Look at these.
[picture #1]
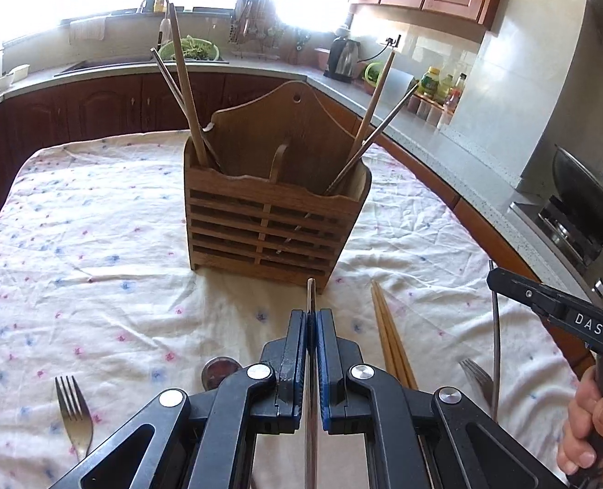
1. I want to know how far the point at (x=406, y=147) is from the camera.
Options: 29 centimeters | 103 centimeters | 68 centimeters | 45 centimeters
68 centimeters
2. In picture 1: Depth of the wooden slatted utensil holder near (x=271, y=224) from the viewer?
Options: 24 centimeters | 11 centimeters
24 centimeters
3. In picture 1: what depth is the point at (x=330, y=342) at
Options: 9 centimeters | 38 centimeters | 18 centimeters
9 centimeters
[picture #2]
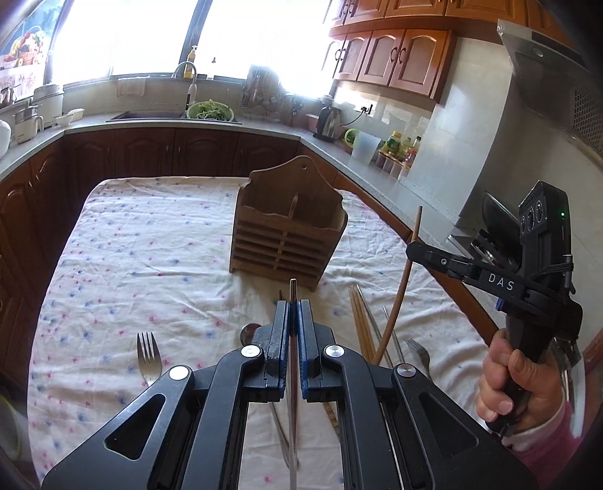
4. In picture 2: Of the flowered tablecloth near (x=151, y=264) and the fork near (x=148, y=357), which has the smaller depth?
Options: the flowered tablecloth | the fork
the fork
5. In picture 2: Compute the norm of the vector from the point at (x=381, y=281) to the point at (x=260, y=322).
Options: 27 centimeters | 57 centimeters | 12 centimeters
27 centimeters
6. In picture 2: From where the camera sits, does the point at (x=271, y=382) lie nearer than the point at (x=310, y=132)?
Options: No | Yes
Yes
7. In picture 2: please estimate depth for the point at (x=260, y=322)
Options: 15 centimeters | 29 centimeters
29 centimeters
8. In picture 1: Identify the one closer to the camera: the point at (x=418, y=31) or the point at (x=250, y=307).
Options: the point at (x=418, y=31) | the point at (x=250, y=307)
the point at (x=250, y=307)
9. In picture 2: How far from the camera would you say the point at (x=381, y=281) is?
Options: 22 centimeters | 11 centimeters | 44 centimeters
44 centimeters
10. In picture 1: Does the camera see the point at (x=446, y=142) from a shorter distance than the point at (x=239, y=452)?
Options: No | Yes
No
